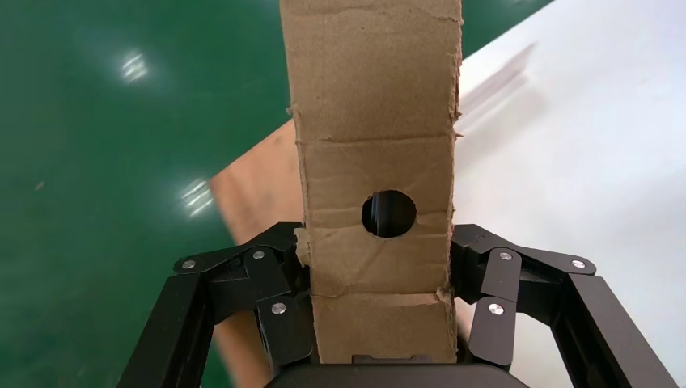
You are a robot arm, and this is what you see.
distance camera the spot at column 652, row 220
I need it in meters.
0.527 m
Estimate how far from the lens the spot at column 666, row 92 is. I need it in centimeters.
51.5 cm
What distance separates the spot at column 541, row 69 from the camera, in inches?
21.6 in
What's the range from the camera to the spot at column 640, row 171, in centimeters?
52.7 cm
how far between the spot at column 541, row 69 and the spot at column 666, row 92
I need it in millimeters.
175 mm
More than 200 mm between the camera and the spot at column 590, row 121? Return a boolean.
true
